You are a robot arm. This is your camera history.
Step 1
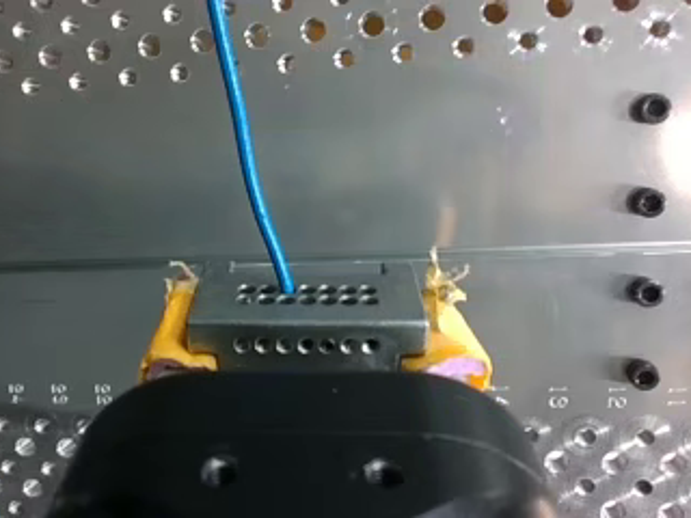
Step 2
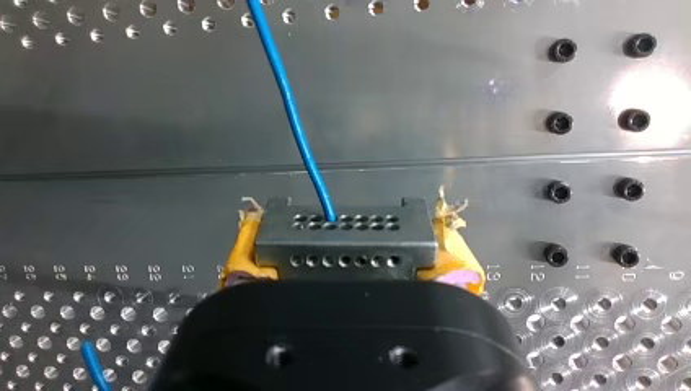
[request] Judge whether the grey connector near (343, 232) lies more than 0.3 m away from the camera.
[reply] no
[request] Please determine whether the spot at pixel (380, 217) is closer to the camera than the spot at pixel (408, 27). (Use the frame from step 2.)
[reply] yes
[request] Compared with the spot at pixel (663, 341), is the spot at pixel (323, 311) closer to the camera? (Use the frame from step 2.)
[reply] yes
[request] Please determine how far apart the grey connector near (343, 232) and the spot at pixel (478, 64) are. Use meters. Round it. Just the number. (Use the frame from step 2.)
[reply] 0.14
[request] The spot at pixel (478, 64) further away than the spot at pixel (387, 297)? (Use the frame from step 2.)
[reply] yes
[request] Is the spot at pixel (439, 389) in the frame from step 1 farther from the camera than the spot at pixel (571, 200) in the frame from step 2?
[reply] no
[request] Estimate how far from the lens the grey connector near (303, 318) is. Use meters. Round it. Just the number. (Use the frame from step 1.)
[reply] 0.12
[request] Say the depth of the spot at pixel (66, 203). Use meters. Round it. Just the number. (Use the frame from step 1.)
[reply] 0.26
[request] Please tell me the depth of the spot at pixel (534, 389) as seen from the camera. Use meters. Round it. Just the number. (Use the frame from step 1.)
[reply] 0.25
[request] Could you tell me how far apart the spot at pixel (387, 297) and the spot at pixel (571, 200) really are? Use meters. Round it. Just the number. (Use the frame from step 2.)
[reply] 0.18
